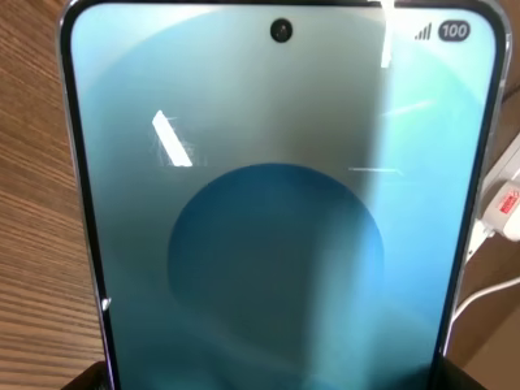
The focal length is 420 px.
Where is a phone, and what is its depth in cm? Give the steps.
Pixel: (280, 121)
Edge pixels: (87, 234), (467, 234)
Apparent span = 467 - 87 = 380 px
Actual span: about 7.0 cm
Distance = focal length * actual span / apparent span = 420 * 7.0 / 380 = 7.7 cm
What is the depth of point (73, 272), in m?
0.231
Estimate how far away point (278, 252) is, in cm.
8.0
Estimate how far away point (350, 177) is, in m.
0.074
